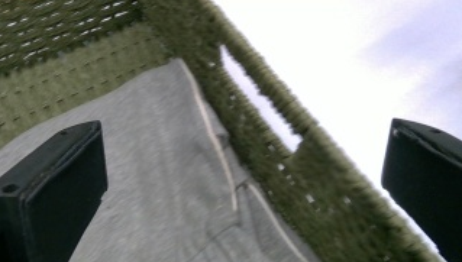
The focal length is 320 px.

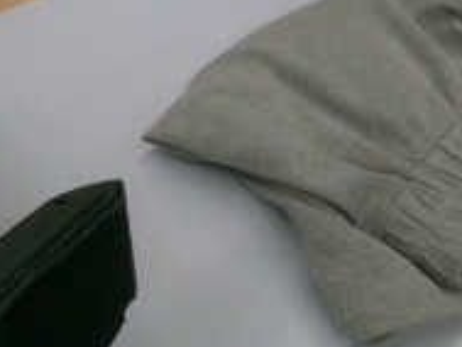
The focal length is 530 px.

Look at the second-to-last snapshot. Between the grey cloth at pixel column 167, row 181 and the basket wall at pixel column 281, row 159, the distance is 7.5 centimeters.
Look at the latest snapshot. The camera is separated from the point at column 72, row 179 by 29.8 centimeters.
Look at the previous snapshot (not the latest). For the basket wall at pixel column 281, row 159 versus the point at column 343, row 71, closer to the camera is the basket wall at pixel column 281, row 159.
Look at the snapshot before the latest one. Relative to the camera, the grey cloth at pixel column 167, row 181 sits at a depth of 20.4 centimeters.
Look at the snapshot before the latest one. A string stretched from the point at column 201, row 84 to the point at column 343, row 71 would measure 15.3 centimeters.
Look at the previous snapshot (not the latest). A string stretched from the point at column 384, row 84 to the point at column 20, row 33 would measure 33.8 centimeters.
